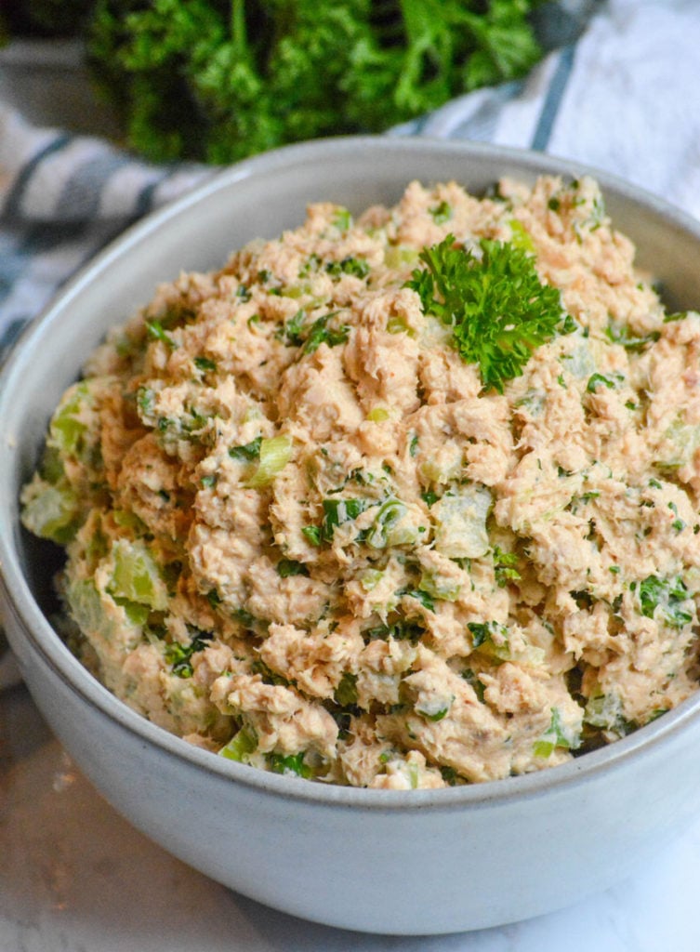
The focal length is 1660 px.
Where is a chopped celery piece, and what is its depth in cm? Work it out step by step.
Pixel: (71, 420)
Edges: (63, 452), (82, 381)
Span in pixels = sqrt((82 - 63)^2 + (452 - 381)^2) = 73 px
True span: about 1.7 cm
Distance = focal length * true span / span in pixels = 1660 * 1.7 / 73 = 38.7 cm
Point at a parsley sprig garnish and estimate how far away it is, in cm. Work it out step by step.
Pixel: (490, 306)
Edges: (425, 248), (535, 348)
Span in pixels = sqrt((535 - 425)^2 + (348 - 248)^2) = 149 px
True span: about 3.2 cm
Distance = focal length * true span / span in pixels = 1660 * 3.2 / 149 = 35.7 cm
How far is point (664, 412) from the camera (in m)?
0.351
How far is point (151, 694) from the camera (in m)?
0.347
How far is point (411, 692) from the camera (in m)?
0.329
